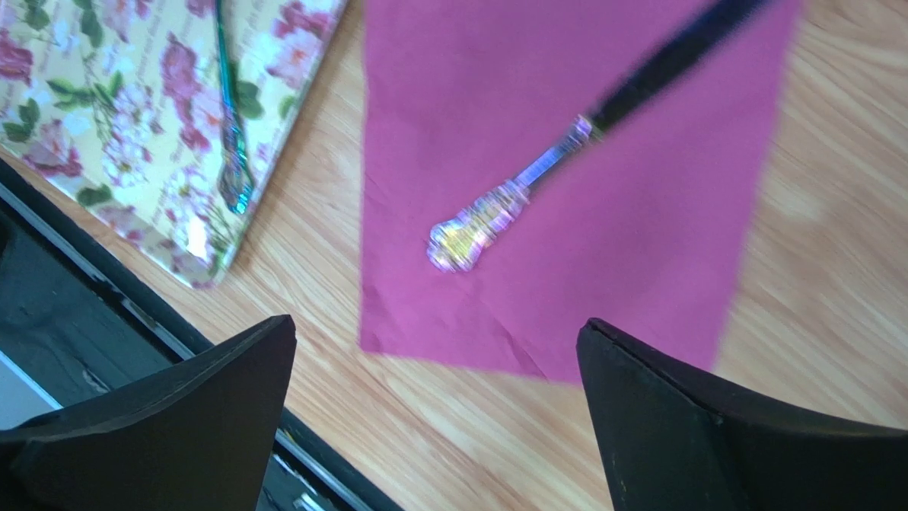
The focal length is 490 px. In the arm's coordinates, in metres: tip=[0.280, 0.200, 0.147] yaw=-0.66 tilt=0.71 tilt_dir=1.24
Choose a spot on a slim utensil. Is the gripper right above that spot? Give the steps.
Slim utensil: at (504, 206)
Where the gripper would land: (500, 255)
Offset right in the image ≈ 0.002 m
Offset up in the image ≈ 0.027 m
Image right, in the arm's axes = (cos(yaw), sin(yaw)) = (cos(-0.66), sin(-0.66)) = (0.790, -0.613)
Image up, in the arm's axes = (-sin(yaw), cos(yaw)) = (0.613, 0.790)
Move = offset right × image right + offset up × image up = 0.002 × (0.790, -0.613) + 0.027 × (0.613, 0.790) = (0.018, 0.020) m
New position = tip + move = (0.280, 0.200) + (0.018, 0.020) = (0.298, 0.220) m
Length of the move = √(0.018² + 0.020²) = 0.027 m
Lined up (within 0.02 m)? 0.027 ≥ 0.02, so no
